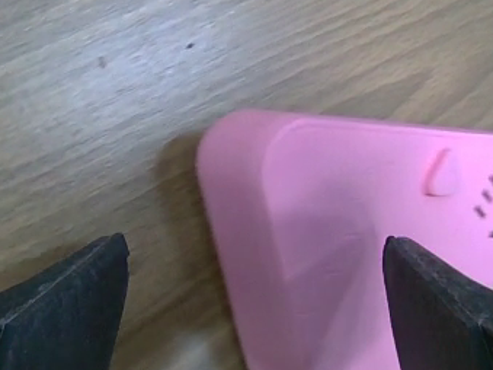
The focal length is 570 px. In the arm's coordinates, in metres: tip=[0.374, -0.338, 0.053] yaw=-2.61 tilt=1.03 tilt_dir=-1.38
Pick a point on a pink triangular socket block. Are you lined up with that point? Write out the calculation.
Pink triangular socket block: at (307, 194)
Going straight down, the gripper lands at: (255, 246)
Gap right in the picture ≈ 0.008 m
Gap up in the picture ≈ 0.014 m
Picture right, in the arm's axes = (cos(yaw), sin(yaw)) = (cos(-2.61), sin(-2.61)) = (-0.862, -0.507)
Picture up, in the arm's axes = (-sin(yaw), cos(yaw)) = (0.507, -0.862)
Move = gap right × picture right + gap up × picture up = 0.008 × (-0.862, -0.507) + 0.014 × (0.507, -0.862) = (0.000, -0.016) m
Goal = tip + move = (0.374, -0.338) + (0.000, -0.016) = (0.374, -0.354) m
Distance to move = √(0.000² + (-0.016)²) = 0.016 m
Lined up (within 0.02 m)? 0.016 < 0.02, so yes
